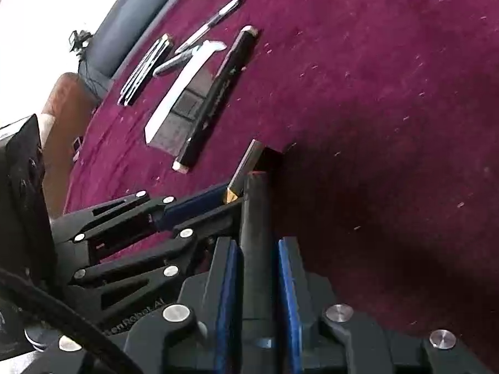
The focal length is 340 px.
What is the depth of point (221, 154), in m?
0.260
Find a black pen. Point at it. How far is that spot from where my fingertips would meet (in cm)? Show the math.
Where the fingertips would meet: pixel (256, 257), depth: about 12.9 cm
Black pen: pixel (241, 50), depth: about 28.9 cm
Forward = object depth - fingertip depth = 28.9 - 12.9 = 16.0 cm
Right of the fingertips: about -1.2 cm
Down from the fingertips: about -13.6 cm
Total distance = sqrt(forward^2 + right^2 + down^2) = sqrt(16.0^2 + (-1.2)^2 + (-13.6)^2) = 21.0 cm
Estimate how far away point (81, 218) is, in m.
0.209
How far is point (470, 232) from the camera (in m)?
0.102
